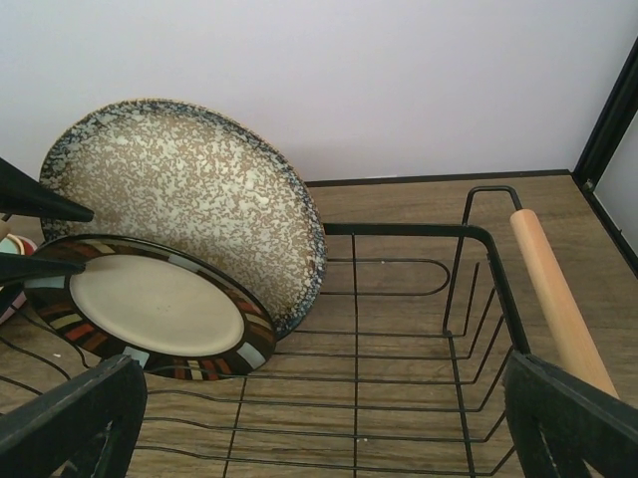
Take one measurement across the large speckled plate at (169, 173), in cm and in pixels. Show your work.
Actual span ~ 24.8 cm
Edges: (55, 144), (325, 257)
Span in the image = sqrt((325 - 55)**2 + (257 - 144)**2) = 293 px
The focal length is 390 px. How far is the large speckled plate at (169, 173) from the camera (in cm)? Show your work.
Distance from the camera = focal length * actual span / span in the image = 390 * 24.8 / 293 = 33.0 cm
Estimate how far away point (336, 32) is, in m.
0.497
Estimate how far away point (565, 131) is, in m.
0.585
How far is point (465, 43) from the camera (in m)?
0.500
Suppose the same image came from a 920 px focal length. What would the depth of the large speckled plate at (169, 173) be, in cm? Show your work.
Distance from the camera = focal length * actual span / span in the image = 920 * 24.8 / 293 = 77.9 cm
